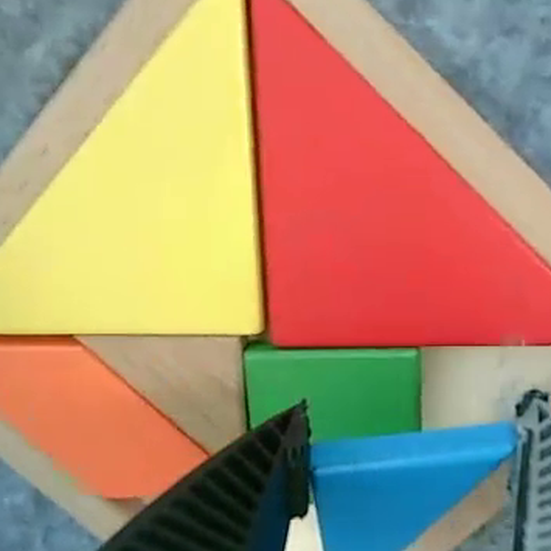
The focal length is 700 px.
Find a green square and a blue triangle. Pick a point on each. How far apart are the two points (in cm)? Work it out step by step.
Green square: at (331, 391), depth ≈ 14.2 cm
Blue triangle: at (390, 485), depth ≈ 12.3 cm
Offset in the image plane ≈ 1.8 cm
Depth offset = 14.2 - 12.3 = 1.9 cm
Straight-line distance = √(offset in the image plane² + depth offset²) = √(1.8² + 1.9²) = 2.6 cm
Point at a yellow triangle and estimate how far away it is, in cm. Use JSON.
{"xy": [140, 204], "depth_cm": 13.5}
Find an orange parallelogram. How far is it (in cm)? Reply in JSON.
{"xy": [72, 408], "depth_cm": 14.8}
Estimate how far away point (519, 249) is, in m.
0.132
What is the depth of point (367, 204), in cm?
13.2
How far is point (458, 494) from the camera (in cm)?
12.3
